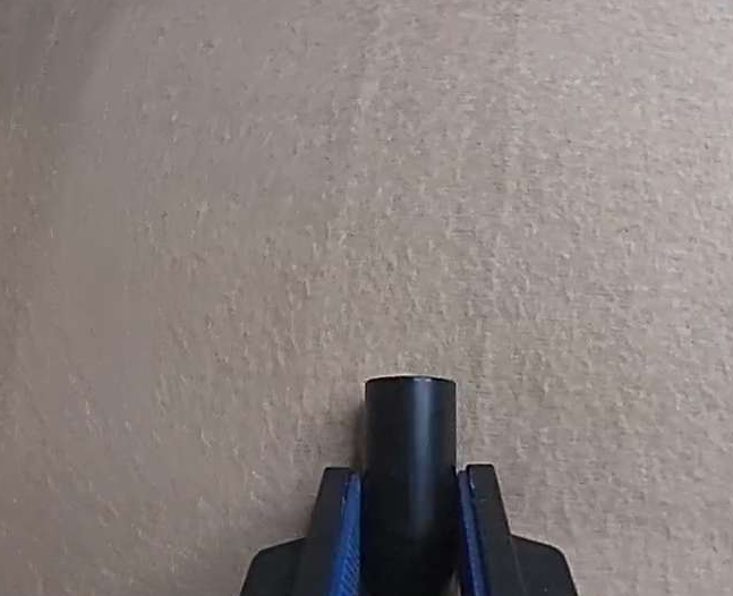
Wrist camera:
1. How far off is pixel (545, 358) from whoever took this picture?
5.1 in
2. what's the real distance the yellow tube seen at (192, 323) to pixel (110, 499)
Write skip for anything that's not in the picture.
skip
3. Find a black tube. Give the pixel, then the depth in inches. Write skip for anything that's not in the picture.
(410, 497), 4.4 in
